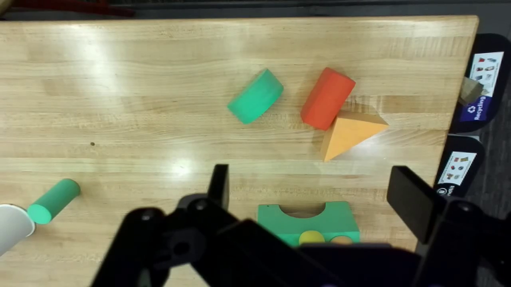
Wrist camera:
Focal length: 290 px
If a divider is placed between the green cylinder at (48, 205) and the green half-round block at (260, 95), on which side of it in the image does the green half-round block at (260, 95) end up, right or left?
Right
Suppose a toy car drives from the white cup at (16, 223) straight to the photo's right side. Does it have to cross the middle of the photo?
Yes
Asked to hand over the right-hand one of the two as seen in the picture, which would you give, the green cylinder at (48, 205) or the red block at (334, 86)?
The red block
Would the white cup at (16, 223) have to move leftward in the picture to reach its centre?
No
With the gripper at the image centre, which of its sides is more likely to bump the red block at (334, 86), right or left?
Right
